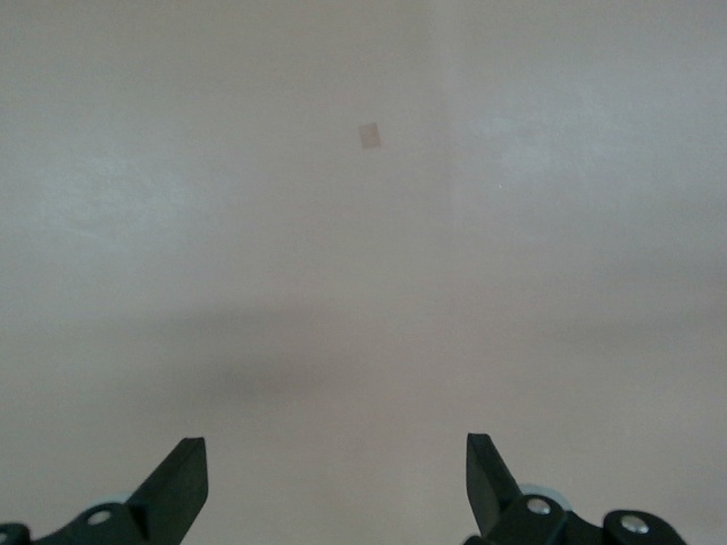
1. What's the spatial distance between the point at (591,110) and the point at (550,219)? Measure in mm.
approximately 141mm
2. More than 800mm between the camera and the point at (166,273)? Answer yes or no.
no
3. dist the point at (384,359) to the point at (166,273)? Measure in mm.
approximately 316mm
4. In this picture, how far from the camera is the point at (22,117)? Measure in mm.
approximately 564mm
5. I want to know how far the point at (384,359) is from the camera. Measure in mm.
approximately 597mm
